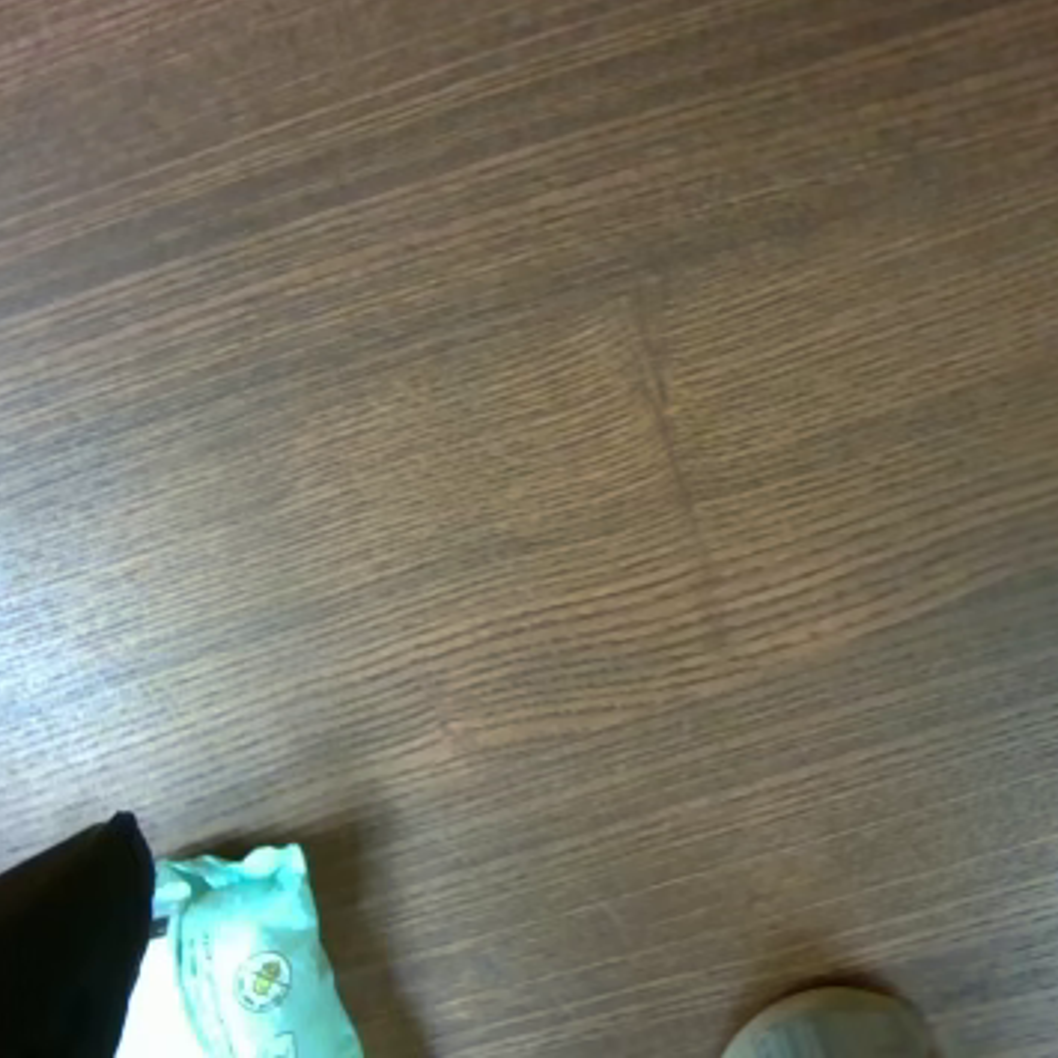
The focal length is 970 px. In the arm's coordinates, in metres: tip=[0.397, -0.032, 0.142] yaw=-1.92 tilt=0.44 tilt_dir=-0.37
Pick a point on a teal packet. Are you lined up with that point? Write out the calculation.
Teal packet: pixel (263, 1011)
Spot straight below the gripper: (611, 664)
Offset right in the picture ≈ -0.077 m
Offset up in the picture ≈ -0.075 m
Picture right, in the arm's axes = (cos(yaw), sin(yaw)) = (cos(-1.92), sin(-1.92)) = (-0.342, -0.940)
Picture up, in the arm's axes = (-sin(yaw), cos(yaw)) = (0.940, -0.342)
Move = offset right × picture right + offset up × picture up = -0.077 × (-0.342, -0.940) + (-0.075) × (0.940, -0.342) = (-0.044, 0.098) m
New position = tip + move = (0.397, -0.032) + (-0.044, 0.098) = (0.353, 0.066) m
Distance to move = √((-0.044)² + 0.098²) = 0.107 m
Lined up (within 0.02 m)? 0.107 ≥ 0.02, so no
